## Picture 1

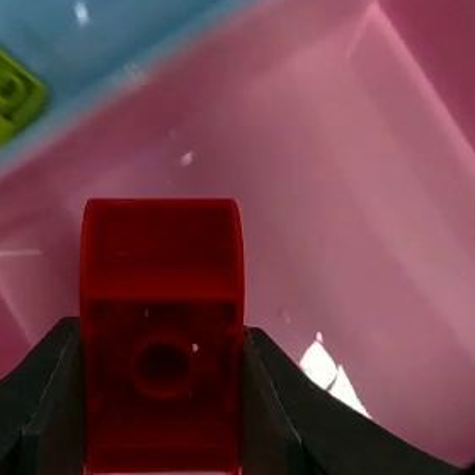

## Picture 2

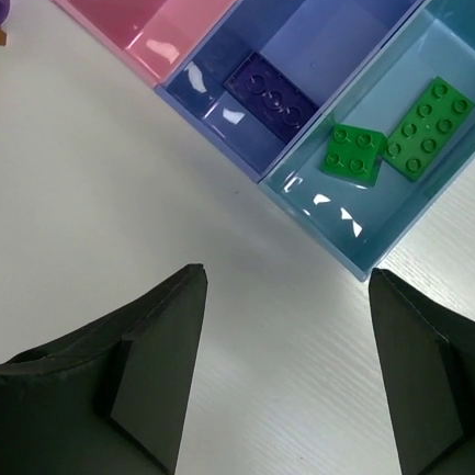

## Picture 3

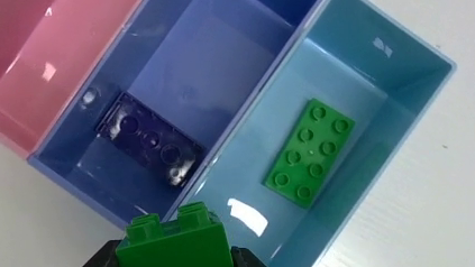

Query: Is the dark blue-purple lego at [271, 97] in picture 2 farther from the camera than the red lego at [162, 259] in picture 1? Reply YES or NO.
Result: YES
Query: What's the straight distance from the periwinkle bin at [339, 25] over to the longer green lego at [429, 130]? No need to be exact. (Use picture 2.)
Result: roughly 4in
